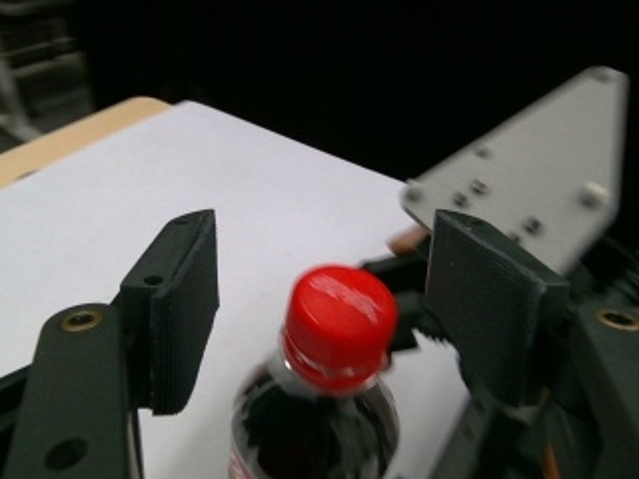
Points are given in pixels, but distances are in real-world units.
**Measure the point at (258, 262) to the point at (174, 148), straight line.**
about 22.4 centimetres

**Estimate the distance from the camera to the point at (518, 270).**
about 8.2 centimetres

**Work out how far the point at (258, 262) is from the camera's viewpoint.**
about 41.8 centimetres

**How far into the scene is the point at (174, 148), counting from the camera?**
about 54.2 centimetres

